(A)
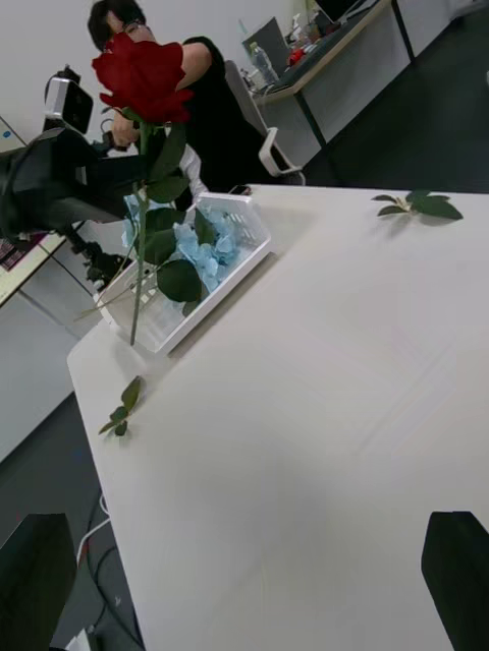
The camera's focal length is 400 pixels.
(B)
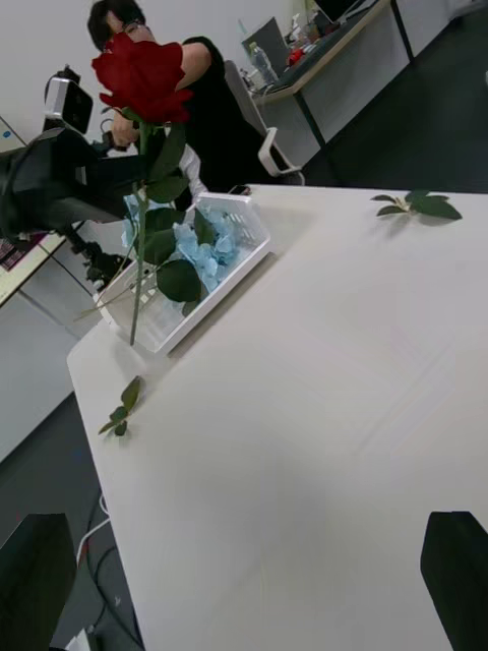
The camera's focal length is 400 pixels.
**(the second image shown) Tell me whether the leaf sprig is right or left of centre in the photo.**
right

